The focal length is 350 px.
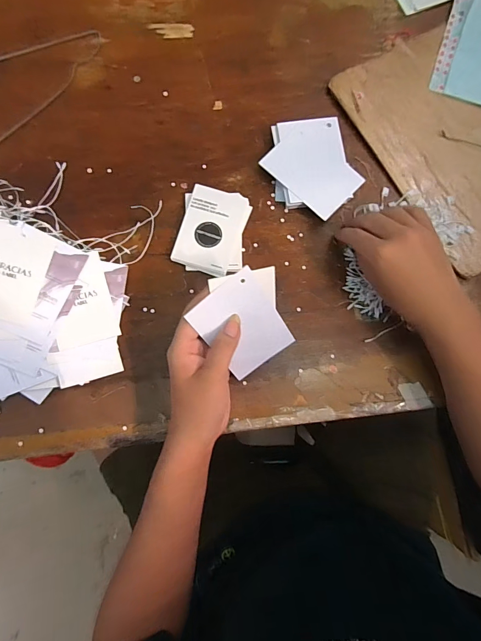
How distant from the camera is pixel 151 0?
1.463ft

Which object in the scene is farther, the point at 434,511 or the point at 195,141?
the point at 434,511

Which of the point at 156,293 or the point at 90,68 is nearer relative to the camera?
the point at 156,293

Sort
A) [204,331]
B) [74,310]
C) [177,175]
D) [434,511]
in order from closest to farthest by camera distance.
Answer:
[204,331], [74,310], [177,175], [434,511]

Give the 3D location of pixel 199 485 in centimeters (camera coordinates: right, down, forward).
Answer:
(-3.9, 15.6, 33.4)

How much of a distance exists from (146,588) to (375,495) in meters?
0.34

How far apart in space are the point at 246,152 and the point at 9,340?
12.75 inches

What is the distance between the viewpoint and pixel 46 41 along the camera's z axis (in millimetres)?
432

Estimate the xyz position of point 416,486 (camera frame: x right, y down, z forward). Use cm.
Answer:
(24.6, 23.2, 49.6)

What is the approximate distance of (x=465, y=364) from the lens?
32.3 cm

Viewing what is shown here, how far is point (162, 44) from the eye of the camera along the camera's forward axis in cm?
43.9

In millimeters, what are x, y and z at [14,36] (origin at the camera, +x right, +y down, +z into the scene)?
(-276, -347, 433)

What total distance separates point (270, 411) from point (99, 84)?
43.1cm

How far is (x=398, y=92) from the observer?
1.399 ft

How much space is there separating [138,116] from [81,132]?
0.224 feet

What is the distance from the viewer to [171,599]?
1.061 feet

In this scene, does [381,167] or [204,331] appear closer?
[204,331]

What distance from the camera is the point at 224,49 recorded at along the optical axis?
1.443 feet

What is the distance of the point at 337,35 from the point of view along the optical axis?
44.4 centimetres

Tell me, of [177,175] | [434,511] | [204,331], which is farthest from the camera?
[434,511]

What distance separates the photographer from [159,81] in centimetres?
42.8

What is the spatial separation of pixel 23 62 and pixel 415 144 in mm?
478

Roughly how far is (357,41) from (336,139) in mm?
149
